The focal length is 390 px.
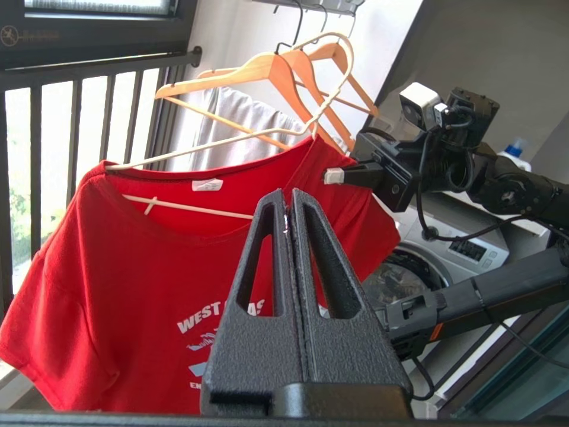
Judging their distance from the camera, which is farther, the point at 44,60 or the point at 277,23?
the point at 277,23

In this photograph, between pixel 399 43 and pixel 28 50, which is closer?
pixel 28 50

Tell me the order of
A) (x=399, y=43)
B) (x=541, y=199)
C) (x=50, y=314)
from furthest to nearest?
(x=399, y=43) > (x=541, y=199) > (x=50, y=314)

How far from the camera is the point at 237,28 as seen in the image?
1317mm

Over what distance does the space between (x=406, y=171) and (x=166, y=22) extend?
1.057 metres

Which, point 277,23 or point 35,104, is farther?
point 277,23

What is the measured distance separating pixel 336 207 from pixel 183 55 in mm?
1033

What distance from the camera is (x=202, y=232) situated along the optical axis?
414 millimetres

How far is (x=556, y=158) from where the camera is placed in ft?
5.401

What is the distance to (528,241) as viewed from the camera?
1511mm

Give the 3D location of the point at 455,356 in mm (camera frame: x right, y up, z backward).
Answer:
(748, -630, -1743)

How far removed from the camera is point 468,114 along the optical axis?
17.00 inches

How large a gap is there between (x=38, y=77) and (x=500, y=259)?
1536mm

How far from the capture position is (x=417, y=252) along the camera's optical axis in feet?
4.952

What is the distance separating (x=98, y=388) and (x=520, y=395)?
1729 mm

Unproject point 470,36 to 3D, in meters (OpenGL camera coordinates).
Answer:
(0.749, 0.715, -1.620)

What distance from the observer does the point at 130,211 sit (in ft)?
1.201

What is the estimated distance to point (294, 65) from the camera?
783 millimetres

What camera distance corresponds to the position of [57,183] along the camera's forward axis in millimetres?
1110

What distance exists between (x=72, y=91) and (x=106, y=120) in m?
0.189

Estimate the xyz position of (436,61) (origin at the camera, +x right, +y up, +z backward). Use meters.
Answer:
(0.643, 0.647, -1.698)

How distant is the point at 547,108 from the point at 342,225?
1603 mm

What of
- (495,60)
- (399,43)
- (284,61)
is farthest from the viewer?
(495,60)
